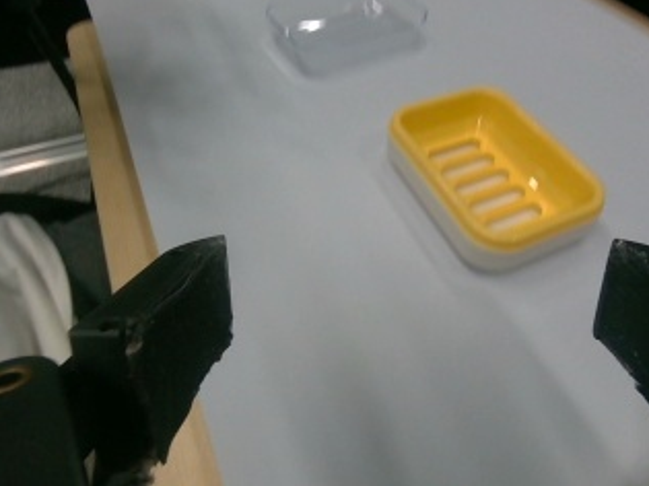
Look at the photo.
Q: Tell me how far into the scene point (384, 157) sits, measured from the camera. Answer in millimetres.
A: ~325 millimeters
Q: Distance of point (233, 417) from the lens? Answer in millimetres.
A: ~220 millimeters
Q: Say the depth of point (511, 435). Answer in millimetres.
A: ~207 millimeters
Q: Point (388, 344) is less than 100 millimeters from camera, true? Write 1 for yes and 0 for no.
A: 0
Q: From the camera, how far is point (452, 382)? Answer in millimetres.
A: ~224 millimeters
